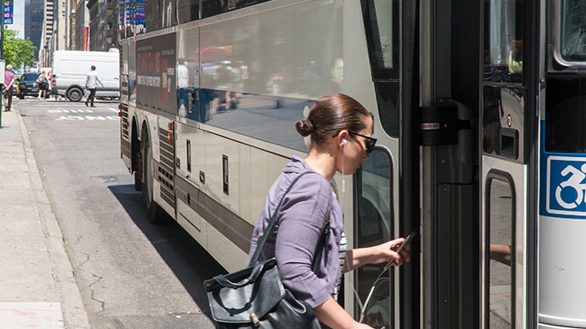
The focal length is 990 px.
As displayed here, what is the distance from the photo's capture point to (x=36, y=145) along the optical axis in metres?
24.5

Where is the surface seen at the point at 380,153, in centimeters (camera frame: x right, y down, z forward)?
(36, -5, 401)

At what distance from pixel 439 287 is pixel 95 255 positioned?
285 inches

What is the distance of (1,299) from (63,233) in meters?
4.02

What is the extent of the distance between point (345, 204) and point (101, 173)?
47.6 ft

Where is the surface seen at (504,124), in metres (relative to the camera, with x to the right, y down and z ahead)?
(0.70, -0.13, 3.25)

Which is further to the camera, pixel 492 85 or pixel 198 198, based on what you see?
pixel 198 198

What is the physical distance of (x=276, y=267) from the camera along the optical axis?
9.83 feet

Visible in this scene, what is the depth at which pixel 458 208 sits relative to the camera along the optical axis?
3.79 metres

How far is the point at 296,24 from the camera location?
5396 mm

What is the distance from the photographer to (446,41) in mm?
3798

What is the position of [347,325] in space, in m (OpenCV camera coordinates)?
(0.16, 0.49, 2.98)

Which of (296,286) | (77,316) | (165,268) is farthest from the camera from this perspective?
(165,268)

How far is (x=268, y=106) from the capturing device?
6.06 meters

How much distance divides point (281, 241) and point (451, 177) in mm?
1013

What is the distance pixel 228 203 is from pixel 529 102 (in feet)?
14.5

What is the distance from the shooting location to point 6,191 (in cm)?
1450

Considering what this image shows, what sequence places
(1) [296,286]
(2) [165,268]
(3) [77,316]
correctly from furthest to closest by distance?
(2) [165,268]
(3) [77,316]
(1) [296,286]

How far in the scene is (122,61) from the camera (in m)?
13.9

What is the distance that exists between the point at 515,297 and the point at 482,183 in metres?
0.45

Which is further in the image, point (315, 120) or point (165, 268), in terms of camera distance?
point (165, 268)

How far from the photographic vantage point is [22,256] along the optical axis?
32.0ft

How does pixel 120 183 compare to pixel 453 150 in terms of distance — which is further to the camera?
pixel 120 183
